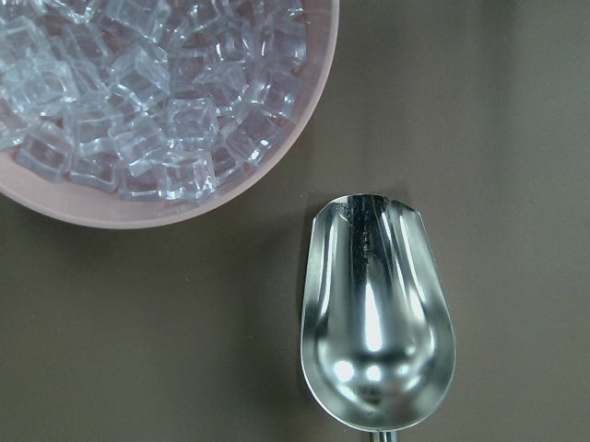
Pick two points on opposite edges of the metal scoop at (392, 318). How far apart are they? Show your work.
True size ≈ 9.5 cm
Edge pixels: (302, 318), (450, 318)
Size in pixels = 450 - 302 = 148 px
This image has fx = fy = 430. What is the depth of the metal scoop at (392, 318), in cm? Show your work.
Depth = focal length * true size / size in pixels = 430 * 9.5 / 148 = 27.6 cm
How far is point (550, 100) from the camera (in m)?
0.291
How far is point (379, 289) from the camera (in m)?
0.283
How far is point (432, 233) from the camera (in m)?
0.301
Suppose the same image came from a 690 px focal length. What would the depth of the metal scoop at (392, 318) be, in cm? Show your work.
Depth = focal length * true size / size in pixels = 690 * 9.5 / 148 = 44.3 cm
